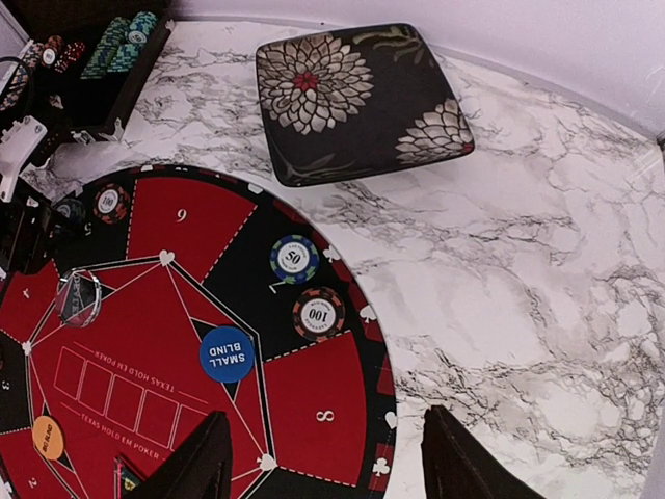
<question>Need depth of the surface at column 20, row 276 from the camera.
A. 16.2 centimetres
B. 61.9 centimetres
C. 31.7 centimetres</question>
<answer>C. 31.7 centimetres</answer>
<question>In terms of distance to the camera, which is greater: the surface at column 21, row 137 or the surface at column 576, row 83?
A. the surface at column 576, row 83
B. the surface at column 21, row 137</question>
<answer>A. the surface at column 576, row 83</answer>
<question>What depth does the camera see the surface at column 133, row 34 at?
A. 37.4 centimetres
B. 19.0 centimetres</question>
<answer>A. 37.4 centimetres</answer>
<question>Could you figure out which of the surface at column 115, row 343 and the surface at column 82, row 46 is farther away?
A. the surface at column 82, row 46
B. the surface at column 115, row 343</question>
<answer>A. the surface at column 82, row 46</answer>
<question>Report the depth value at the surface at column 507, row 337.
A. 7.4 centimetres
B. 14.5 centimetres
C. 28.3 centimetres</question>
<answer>C. 28.3 centimetres</answer>
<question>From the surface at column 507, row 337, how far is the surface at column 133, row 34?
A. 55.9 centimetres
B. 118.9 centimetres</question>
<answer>A. 55.9 centimetres</answer>
